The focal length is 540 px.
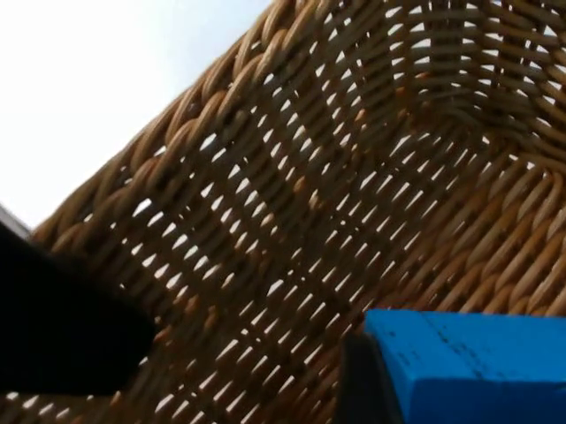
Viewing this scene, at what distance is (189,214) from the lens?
168 mm

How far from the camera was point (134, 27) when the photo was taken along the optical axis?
432 mm

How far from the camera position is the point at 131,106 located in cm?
39.5

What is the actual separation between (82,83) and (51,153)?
0.07 m

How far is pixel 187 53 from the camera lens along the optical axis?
41.5cm

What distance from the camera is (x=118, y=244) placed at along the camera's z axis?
15.1cm

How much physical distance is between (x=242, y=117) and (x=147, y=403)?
0.10 metres

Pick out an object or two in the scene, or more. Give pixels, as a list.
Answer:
- blue cube (473, 366)

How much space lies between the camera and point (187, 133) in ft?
0.49

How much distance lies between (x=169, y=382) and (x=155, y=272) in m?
0.04

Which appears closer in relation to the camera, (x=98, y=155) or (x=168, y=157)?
(x=168, y=157)

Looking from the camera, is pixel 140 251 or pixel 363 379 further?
pixel 140 251

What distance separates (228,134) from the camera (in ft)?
0.53

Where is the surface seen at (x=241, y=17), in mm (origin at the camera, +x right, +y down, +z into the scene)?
(-32, -166, 428)

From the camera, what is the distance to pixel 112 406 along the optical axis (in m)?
0.16

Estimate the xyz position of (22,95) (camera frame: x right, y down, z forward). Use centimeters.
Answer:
(-19.5, -9.9, 40.8)

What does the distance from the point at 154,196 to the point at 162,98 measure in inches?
10.30

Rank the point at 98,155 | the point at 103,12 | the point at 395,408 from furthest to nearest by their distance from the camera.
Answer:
the point at 103,12
the point at 98,155
the point at 395,408
